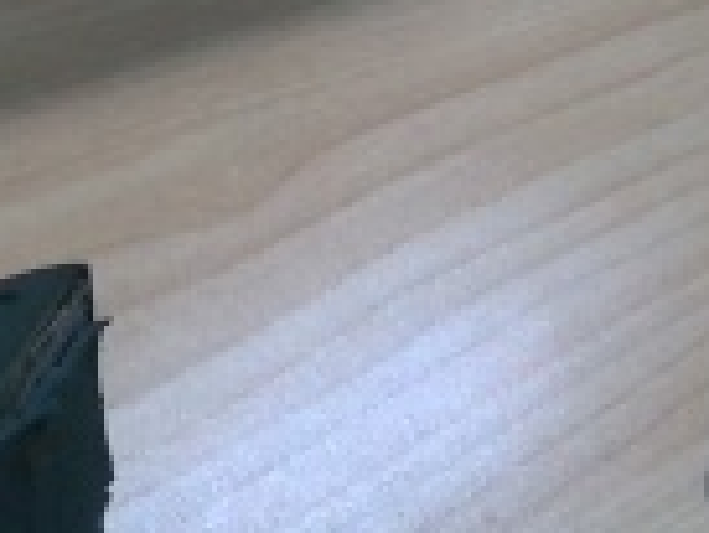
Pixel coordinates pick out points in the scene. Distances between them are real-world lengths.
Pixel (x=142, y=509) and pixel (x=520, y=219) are 8.4 centimeters apart.
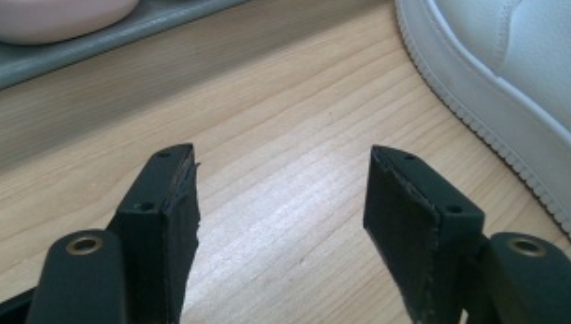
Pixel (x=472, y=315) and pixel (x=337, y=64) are 18.3 centimeters apart.
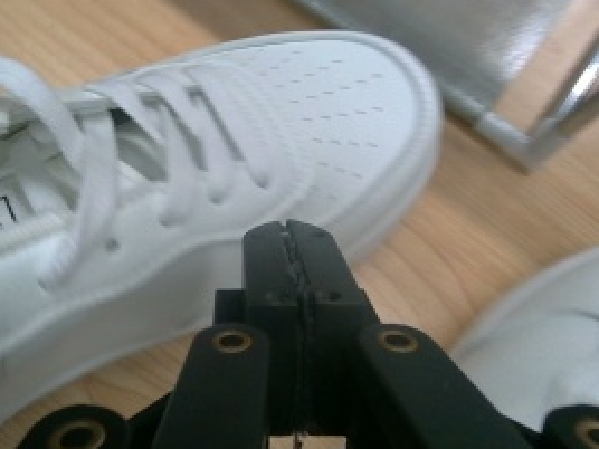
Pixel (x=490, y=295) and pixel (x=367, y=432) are 16.2 centimeters apart.
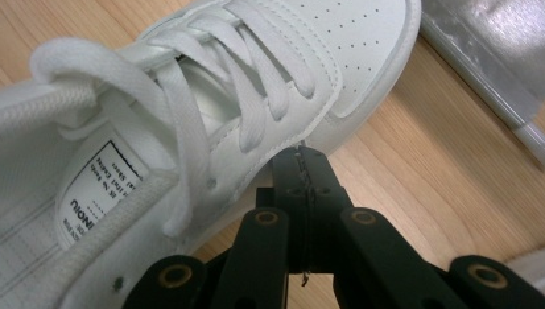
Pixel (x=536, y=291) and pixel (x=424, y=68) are 16.4 centimeters apart.
